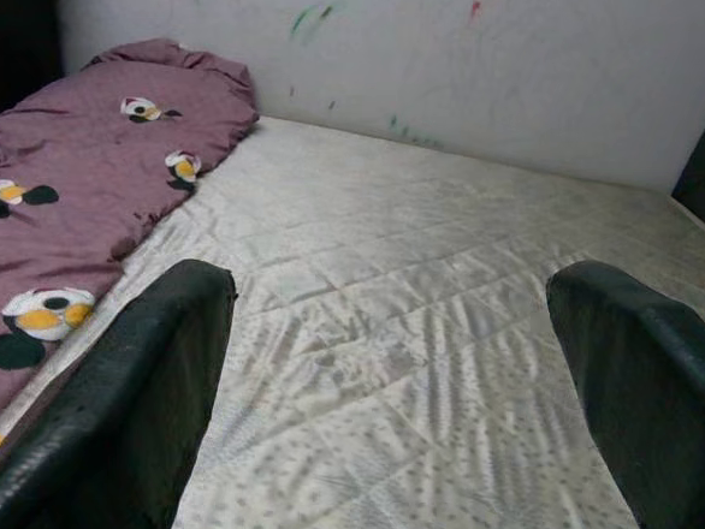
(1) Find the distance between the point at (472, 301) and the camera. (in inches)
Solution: approximately 29.5 in
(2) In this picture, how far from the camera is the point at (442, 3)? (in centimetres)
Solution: approximately 119.5 cm
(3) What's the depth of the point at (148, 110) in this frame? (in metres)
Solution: approximately 1.103 m
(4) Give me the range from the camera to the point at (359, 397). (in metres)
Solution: approximately 0.547 m
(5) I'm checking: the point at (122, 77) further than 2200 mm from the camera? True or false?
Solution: false
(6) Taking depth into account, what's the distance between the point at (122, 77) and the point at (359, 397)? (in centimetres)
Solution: approximately 104.1 cm
